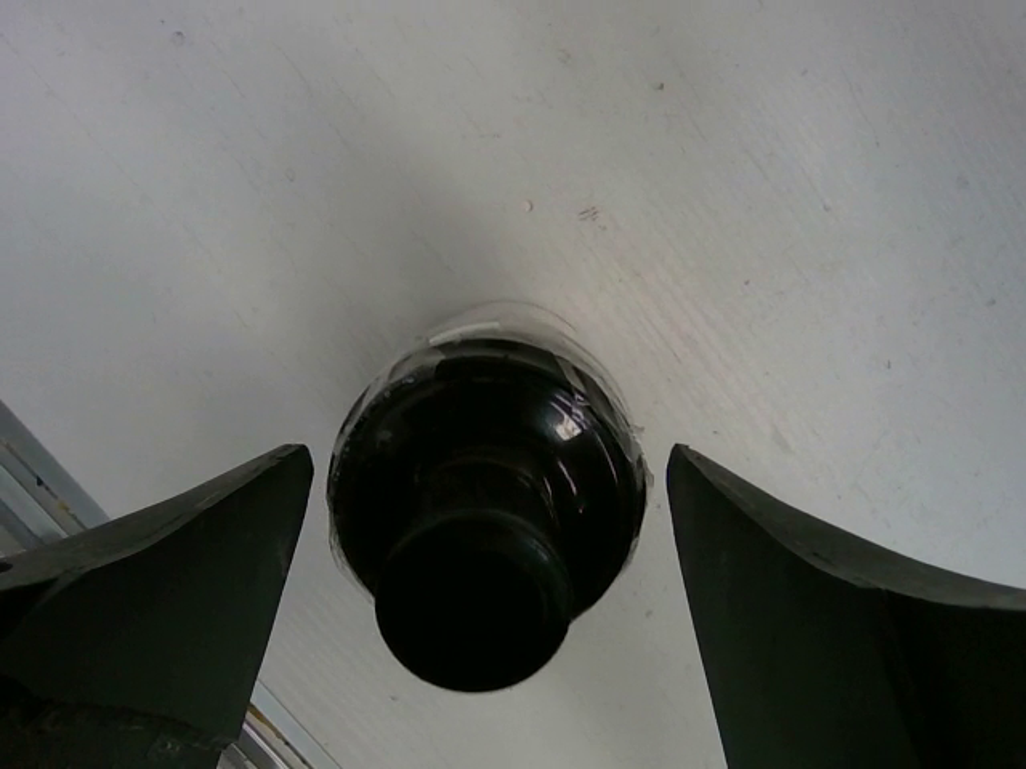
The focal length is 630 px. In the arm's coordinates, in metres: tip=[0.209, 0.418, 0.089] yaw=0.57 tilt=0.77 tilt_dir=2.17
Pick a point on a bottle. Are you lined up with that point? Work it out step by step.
Bottle: at (486, 476)
Where the gripper would land if lowered vertically: (486, 463)
Offset right in the picture: about 0.004 m
Offset up in the picture: about 0.013 m, ignoring height (the point only appears below the landing spot because of the viewpoint)
Picture right, in the arm's axes = (cos(yaw), sin(yaw)) = (cos(0.57), sin(0.57)) = (0.842, 0.540)
Picture up, in the arm's axes = (-sin(yaw), cos(yaw)) = (-0.540, 0.842)
Move = offset right * picture right + offset up * picture up = 0.004 * (0.842, 0.540) + 0.013 * (-0.540, 0.842) = (-0.004, 0.013) m
Target = tip + move = (0.209, 0.418) + (-0.004, 0.013) = (0.205, 0.431) m
Length of the move = sqrt((-0.004)^2 + 0.013^2) = 0.014 m
Lined up (within 0.02 m)? 0.014 < 0.02, so yes
